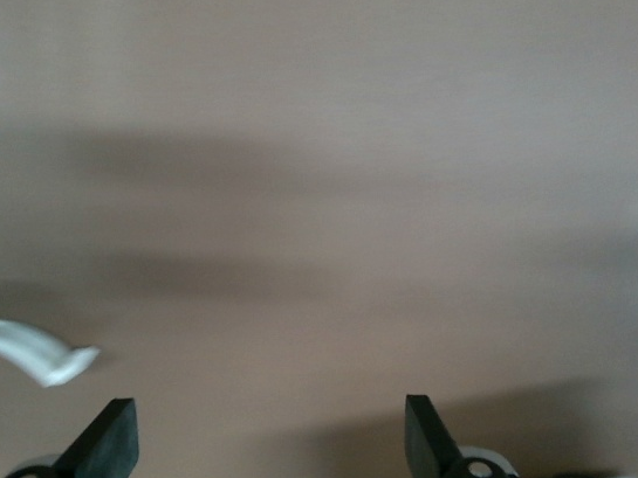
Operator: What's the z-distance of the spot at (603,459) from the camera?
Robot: about 42.8 cm
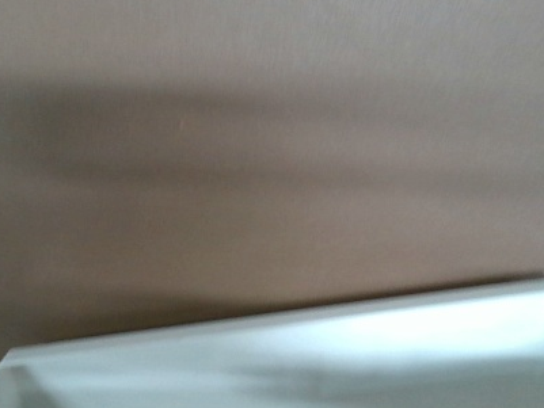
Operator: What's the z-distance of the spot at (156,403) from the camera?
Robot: about 23.2 cm
